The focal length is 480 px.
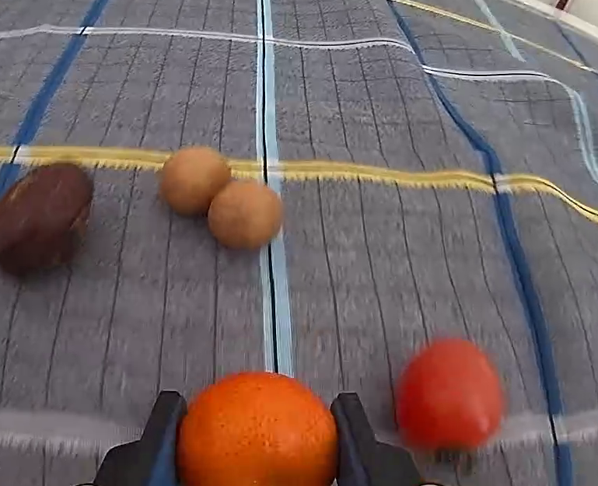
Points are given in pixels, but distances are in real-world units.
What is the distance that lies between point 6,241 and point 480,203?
182 mm

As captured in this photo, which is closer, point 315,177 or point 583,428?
point 583,428

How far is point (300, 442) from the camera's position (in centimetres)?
9.3

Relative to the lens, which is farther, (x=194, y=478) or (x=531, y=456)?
(x=531, y=456)

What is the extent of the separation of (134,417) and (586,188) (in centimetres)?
25.5

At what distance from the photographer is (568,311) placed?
175mm

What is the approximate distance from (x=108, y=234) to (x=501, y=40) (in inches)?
13.48

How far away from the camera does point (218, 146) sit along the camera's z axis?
19.4 centimetres

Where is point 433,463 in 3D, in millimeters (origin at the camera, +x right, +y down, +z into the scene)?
(41, 65, 129)

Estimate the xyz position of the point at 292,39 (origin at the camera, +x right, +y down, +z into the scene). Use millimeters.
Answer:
(-2, -119, 263)

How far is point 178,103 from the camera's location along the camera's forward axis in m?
0.21

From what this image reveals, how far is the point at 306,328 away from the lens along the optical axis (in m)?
0.15

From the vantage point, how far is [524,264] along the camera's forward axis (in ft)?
0.61

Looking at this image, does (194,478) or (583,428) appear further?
(583,428)

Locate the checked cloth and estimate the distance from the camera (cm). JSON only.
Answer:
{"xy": [340, 106], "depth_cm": 22.9}

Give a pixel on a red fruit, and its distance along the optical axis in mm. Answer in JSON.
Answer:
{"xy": [450, 391], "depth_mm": 118}

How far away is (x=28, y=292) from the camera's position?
137 mm

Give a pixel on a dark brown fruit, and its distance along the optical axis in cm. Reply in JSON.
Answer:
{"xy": [39, 218], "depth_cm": 12.4}

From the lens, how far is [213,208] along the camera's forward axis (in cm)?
15.4

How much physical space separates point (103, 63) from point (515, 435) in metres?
0.24
